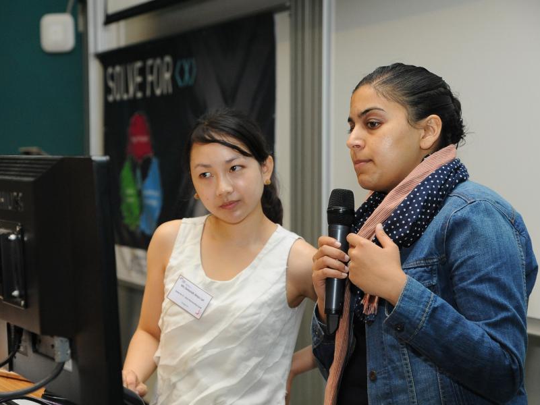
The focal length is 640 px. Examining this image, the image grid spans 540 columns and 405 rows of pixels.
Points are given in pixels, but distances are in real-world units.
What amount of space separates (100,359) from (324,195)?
5.63 ft

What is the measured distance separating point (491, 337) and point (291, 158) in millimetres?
1657

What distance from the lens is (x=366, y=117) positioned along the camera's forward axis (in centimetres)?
128

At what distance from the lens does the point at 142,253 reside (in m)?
3.67

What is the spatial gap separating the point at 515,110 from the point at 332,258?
1.05 m

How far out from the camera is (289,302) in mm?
1570

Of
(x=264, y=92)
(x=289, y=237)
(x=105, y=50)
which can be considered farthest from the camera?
(x=105, y=50)

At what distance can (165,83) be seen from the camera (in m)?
3.45

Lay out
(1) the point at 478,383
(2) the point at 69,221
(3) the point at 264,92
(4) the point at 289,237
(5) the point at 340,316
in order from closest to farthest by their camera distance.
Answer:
(2) the point at 69,221
(1) the point at 478,383
(5) the point at 340,316
(4) the point at 289,237
(3) the point at 264,92

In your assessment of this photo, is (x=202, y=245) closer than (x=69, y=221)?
No

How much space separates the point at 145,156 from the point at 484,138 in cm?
211

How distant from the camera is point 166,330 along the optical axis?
158 centimetres

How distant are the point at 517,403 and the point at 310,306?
147cm

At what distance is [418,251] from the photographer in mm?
1225

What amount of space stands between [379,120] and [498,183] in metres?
0.95

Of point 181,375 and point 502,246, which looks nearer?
point 502,246

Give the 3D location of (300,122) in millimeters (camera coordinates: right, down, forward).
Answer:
(127, -332, 2642)

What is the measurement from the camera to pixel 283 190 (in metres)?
2.78

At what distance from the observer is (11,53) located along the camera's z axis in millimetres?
4380

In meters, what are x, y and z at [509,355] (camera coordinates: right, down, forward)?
(0.42, 0.27, 1.12)

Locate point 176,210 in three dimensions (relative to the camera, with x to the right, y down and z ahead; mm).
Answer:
(-487, 44, 3308)

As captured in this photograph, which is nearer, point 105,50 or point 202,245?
point 202,245

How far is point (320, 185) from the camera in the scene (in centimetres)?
260
